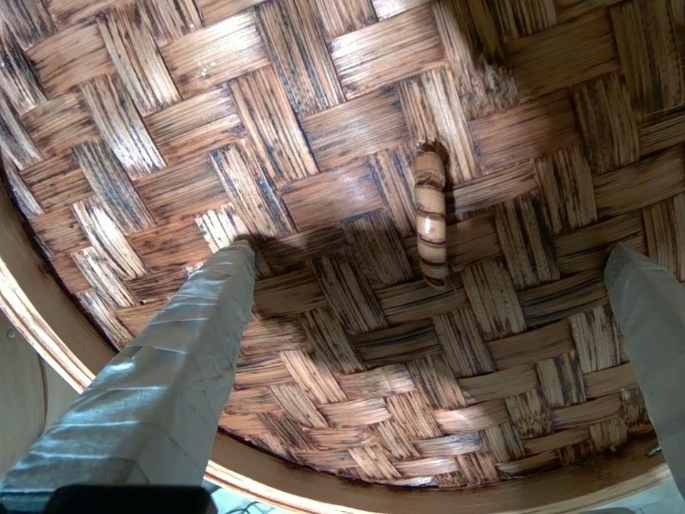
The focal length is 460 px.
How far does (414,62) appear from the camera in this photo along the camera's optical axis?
0.352 ft

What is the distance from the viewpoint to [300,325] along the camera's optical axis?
146 mm

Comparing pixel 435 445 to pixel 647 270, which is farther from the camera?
pixel 435 445

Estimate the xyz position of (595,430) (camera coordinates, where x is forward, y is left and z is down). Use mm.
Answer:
(160, -92, 64)

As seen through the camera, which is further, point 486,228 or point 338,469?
point 338,469

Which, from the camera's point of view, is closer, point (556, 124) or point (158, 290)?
point (556, 124)

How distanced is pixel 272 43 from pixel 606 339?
127 mm

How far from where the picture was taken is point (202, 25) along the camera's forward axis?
0.371 ft

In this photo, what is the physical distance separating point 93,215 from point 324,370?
84mm

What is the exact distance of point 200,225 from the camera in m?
0.136

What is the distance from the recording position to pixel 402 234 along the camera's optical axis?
0.127m

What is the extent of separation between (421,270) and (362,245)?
0.018 m

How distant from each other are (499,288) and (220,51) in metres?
0.096

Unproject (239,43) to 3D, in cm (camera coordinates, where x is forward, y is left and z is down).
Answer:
(11.3, 2.4, -5.1)

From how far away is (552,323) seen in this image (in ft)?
0.440

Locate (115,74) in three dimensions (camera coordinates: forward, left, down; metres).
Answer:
(0.122, 0.057, -0.046)

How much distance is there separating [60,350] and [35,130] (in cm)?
6.9

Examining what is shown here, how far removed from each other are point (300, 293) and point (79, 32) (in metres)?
0.087

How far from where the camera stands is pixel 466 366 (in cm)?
14.5

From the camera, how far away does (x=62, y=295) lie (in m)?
0.163

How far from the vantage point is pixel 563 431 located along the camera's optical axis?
0.161 meters
